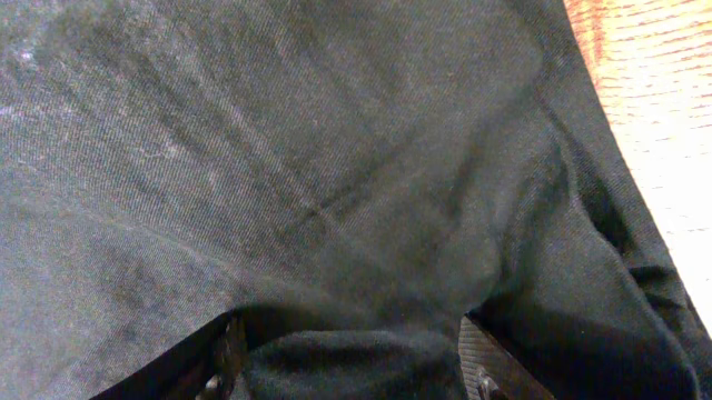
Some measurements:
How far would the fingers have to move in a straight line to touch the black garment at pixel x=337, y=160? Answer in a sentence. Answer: The black garment at pixel x=337, y=160 lies roughly 4.5 cm from the fingertips.
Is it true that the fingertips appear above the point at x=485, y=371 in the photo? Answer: Yes.
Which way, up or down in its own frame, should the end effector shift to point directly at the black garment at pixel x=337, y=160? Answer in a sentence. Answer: In the gripper frame, pointing straight at the black garment at pixel x=337, y=160 requires the gripper to move up.
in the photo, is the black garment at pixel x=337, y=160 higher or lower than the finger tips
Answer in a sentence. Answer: The black garment at pixel x=337, y=160 is higher in the photo.
